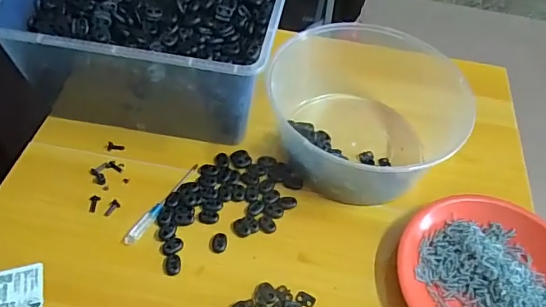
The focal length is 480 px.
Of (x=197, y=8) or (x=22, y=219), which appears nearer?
(x=22, y=219)

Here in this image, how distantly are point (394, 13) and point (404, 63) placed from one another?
155.7 centimetres

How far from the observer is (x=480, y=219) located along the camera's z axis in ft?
1.746

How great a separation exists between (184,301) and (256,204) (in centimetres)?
13.0

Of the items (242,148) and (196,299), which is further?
(242,148)

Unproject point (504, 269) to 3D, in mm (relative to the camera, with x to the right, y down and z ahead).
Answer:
(231, 116, 475)

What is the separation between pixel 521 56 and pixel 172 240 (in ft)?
5.795

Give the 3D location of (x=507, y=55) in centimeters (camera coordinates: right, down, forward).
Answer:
(91.6, -38.4, 186.4)

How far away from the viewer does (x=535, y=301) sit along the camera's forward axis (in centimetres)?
46.7

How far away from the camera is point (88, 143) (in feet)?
1.895

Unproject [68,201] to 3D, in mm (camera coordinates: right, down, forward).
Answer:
(-221, 52, 522)

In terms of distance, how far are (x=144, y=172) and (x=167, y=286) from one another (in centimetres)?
14.7

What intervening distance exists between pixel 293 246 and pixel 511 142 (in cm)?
32.9

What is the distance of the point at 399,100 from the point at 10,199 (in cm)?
47.0

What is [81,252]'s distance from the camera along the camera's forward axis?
487 mm

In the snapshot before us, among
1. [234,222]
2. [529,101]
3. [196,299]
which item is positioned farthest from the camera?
[529,101]

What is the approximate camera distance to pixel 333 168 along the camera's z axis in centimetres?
52.3

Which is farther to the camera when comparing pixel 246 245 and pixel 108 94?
pixel 108 94

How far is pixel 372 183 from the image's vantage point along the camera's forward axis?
541 mm

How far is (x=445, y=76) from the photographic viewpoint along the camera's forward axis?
563mm

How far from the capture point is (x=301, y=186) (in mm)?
549

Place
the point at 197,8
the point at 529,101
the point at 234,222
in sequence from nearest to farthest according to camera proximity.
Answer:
the point at 234,222, the point at 197,8, the point at 529,101

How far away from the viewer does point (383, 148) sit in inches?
23.76
